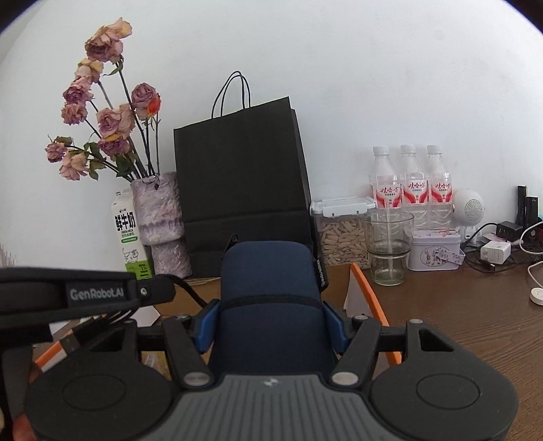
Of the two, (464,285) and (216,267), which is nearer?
(464,285)

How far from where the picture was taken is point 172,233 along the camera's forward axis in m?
0.508

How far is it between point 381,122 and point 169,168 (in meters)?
0.507

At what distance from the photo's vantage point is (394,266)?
376 millimetres

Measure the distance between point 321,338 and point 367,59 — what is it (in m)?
0.570

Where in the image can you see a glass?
(388,251)

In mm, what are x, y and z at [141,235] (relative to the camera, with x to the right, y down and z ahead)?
(-294, -21, 513)

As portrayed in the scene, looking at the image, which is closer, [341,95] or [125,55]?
[341,95]

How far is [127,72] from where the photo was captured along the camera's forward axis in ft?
1.690

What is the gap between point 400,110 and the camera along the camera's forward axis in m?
0.432

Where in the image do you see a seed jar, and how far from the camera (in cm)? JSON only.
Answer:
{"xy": [343, 237], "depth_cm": 43.2}

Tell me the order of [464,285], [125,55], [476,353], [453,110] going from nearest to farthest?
[476,353], [464,285], [453,110], [125,55]

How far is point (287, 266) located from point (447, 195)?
0.458 m

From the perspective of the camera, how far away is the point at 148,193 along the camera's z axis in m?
0.477

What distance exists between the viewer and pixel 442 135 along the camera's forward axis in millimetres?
424

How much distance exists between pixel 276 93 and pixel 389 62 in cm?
26.9

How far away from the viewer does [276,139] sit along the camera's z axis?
1.326 feet

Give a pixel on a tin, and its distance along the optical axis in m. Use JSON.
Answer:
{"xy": [434, 250], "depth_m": 0.375}

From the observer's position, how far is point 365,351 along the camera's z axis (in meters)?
0.069

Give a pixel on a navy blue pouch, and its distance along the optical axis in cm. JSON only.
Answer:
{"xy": [269, 271], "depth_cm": 13.8}

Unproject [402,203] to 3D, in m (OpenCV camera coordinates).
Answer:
(0.258, -0.082, 0.450)
